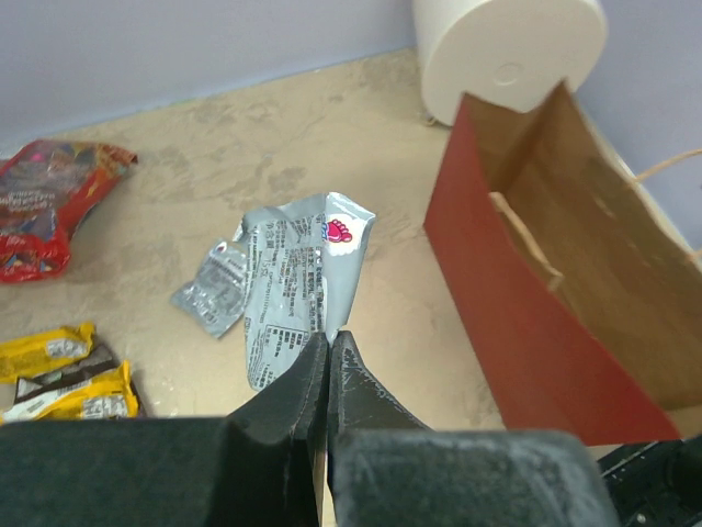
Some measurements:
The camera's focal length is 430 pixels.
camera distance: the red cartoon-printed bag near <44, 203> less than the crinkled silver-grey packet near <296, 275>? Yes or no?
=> No
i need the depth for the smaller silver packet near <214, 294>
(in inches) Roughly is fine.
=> 21 in
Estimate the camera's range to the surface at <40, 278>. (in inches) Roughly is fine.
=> 19 in
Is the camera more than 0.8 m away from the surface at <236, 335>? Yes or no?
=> No
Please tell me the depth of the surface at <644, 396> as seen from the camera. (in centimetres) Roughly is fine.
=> 27 cm
